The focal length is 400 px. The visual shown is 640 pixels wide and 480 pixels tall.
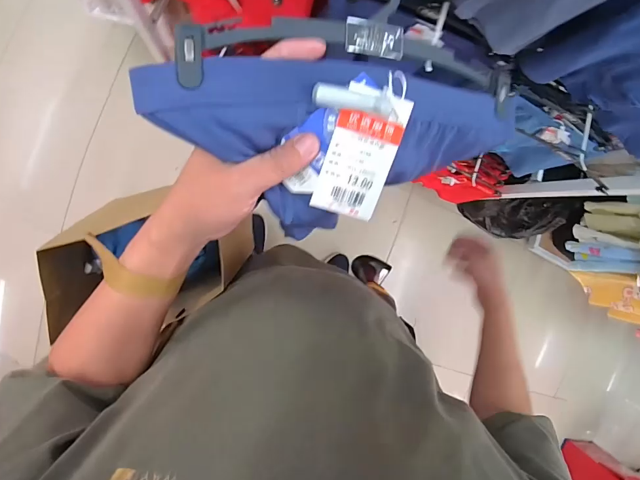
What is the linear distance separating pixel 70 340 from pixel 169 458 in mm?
169

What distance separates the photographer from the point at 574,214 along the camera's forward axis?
1131 mm

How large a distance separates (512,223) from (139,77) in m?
1.432

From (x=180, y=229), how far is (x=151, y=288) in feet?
0.187

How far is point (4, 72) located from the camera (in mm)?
1104

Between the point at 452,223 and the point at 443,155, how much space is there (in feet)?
4.219

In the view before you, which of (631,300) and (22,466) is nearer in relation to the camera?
(22,466)

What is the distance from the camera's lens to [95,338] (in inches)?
10.86

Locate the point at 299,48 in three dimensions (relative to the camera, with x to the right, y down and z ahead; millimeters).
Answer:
(-10, -114, 219)

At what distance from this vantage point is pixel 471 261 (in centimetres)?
59.1

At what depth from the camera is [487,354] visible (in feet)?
1.638

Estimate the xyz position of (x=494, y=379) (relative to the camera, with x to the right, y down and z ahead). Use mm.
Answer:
(232, 177, 468)

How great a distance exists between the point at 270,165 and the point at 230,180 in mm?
28

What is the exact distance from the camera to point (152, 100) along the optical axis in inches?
8.08

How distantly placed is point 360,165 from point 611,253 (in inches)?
40.20

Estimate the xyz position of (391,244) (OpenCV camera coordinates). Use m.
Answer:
(0.282, 0.018, 1.570)

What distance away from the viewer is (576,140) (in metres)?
0.674

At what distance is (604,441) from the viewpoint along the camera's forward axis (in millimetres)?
1843

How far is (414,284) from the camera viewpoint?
1.624 metres
